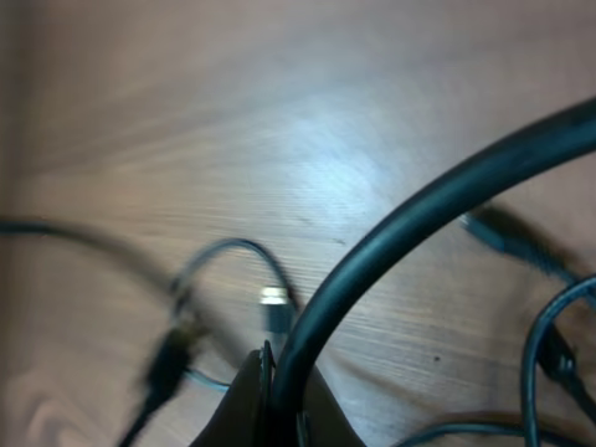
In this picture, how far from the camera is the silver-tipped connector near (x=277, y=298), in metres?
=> 0.284 metres.
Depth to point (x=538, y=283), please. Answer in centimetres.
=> 19.3 centimetres.
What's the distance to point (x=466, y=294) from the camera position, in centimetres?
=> 21.2 centimetres.
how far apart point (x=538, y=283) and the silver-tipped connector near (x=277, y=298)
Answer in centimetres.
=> 15.8 centimetres.
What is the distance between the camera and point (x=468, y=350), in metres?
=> 0.211 metres.
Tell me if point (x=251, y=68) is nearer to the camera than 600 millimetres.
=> Yes.
